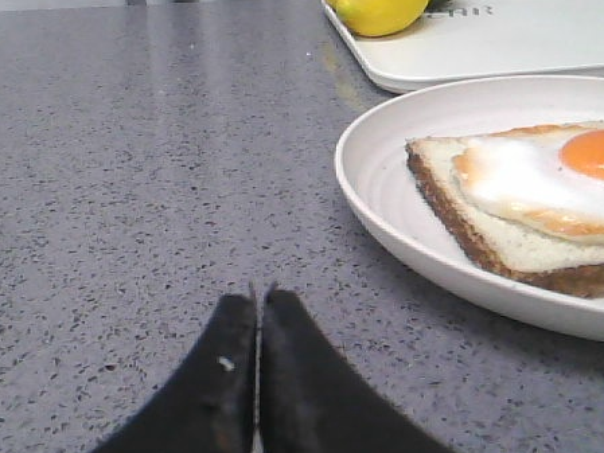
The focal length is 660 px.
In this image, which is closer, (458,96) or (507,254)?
(507,254)

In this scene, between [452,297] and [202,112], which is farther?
[202,112]

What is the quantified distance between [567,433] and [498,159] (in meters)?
0.12

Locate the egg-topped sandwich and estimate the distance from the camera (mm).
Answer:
(556, 206), 240 mm

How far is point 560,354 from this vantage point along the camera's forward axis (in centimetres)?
21.2

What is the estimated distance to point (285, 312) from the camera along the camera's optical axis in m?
0.11

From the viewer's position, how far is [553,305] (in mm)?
191

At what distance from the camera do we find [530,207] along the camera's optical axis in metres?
0.24

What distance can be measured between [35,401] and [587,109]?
11.31 inches

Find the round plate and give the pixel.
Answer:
(388, 214)

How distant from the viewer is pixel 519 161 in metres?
0.26

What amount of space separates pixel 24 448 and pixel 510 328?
0.15 metres

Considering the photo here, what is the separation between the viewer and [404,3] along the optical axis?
492 mm

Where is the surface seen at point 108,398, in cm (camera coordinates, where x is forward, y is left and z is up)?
(19.8, 5.8, -5.1)

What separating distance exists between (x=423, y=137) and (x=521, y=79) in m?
0.06

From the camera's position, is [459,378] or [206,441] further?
[459,378]

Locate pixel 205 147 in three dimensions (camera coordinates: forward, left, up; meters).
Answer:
(0.352, 0.052, 0.043)

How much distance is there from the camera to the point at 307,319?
0.11 metres

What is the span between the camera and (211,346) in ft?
0.33
